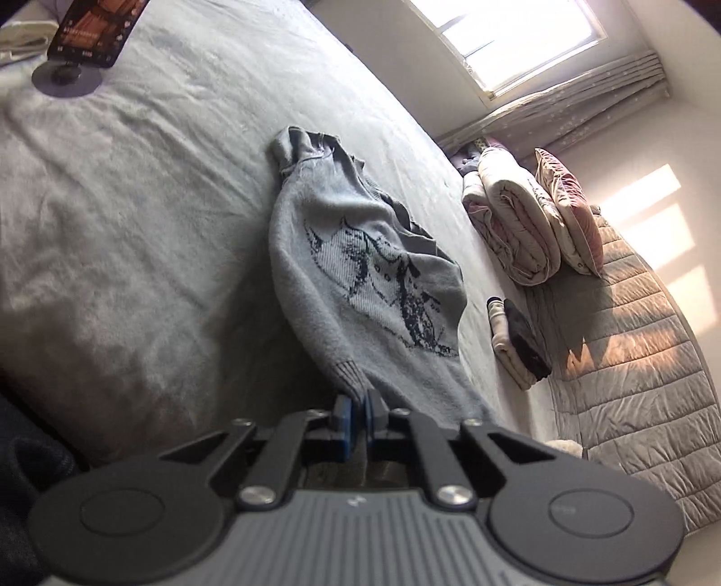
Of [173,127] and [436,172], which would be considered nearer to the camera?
[173,127]

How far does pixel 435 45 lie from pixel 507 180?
1629 millimetres

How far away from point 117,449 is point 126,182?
193 millimetres

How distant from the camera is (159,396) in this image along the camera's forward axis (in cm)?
17.3

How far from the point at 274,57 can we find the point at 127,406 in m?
0.692

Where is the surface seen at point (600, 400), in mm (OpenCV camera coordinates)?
(823, 273, 886)

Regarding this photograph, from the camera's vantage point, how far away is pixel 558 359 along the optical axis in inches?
43.00

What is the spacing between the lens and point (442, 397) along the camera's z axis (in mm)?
403

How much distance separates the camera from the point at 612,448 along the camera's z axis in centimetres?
75.4

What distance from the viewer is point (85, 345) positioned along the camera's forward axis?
0.478 feet

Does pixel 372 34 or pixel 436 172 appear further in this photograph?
pixel 372 34

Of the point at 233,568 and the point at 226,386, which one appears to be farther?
the point at 226,386

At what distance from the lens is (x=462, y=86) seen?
1977mm

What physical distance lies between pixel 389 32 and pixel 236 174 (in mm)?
2427

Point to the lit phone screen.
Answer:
(92, 29)

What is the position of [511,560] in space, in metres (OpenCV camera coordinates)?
(0.027, 0.041, 0.041)

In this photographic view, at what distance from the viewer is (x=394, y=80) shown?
2.041 m

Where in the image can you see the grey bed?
(134, 216)

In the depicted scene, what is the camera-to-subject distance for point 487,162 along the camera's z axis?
1314 mm
